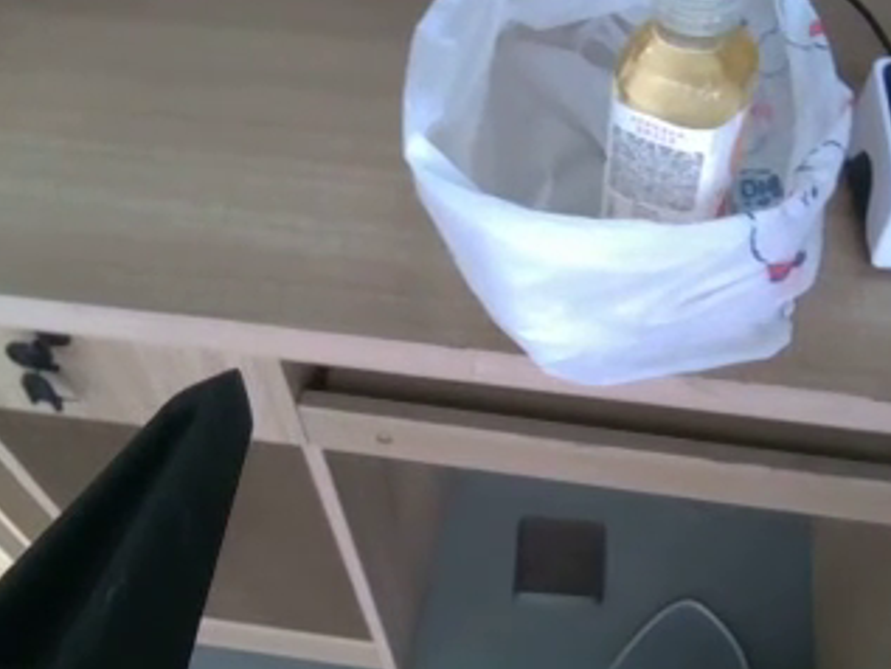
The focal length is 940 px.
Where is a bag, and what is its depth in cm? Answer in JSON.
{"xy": [633, 302], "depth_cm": 42.2}
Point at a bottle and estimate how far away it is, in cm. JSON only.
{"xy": [690, 66], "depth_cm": 40.2}
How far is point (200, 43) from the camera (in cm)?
64.3
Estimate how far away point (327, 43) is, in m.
0.65
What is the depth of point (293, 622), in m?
1.02
